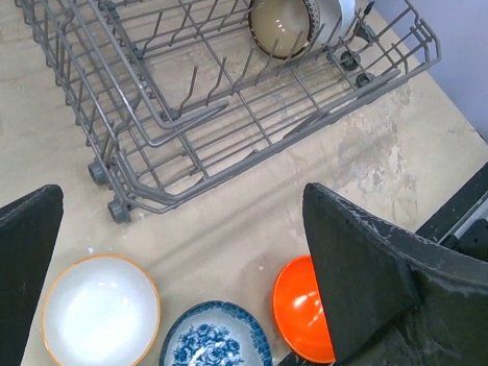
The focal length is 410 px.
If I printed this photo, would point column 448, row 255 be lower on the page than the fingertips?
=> yes
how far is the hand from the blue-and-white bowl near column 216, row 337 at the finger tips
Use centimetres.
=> 37.0 cm
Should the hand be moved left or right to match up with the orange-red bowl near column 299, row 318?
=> right
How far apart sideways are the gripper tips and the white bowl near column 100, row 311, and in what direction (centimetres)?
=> left 10.1 cm
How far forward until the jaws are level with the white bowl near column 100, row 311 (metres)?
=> 0.060 m
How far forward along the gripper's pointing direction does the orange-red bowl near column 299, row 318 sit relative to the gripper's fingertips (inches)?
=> 2.7 in
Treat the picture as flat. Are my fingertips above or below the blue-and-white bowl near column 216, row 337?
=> above
